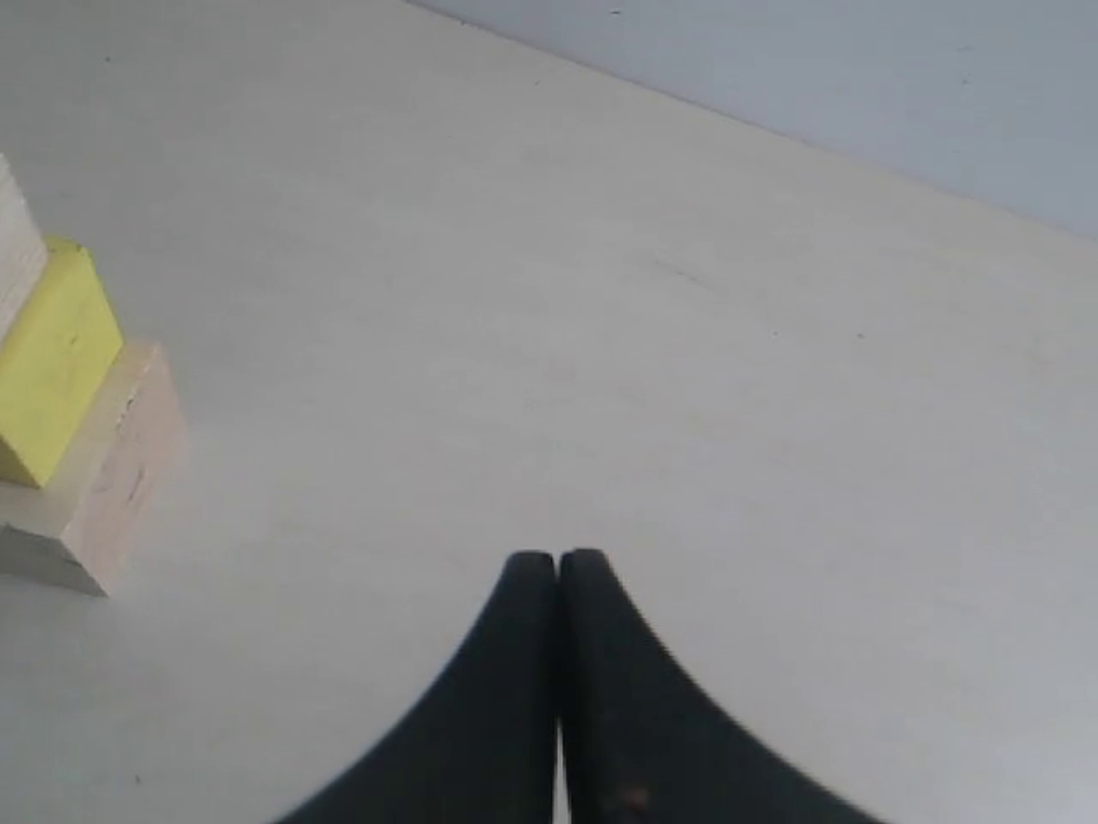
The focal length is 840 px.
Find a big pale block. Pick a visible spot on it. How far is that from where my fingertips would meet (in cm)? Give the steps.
Where the fingertips would meet: at (557, 616), depth ≈ 12.0 cm
Big pale block: at (62, 531), depth ≈ 28.0 cm
Ahead = object depth - fingertip depth = 28.0 - 12.0 = 16.0 cm
Right of the fingertips ≈ -16.0 cm
Down from the fingertips ≈ 1.6 cm
Straight-line distance = sqrt(ahead^2 + right^2 + down^2) = sqrt(16.0^2 + (-16.0)^2 + 1.6^2) = 22.7 cm
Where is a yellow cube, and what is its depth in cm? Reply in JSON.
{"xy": [59, 351], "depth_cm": 26.3}
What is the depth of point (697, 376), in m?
0.471
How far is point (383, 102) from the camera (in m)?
0.510
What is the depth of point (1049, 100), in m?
0.518
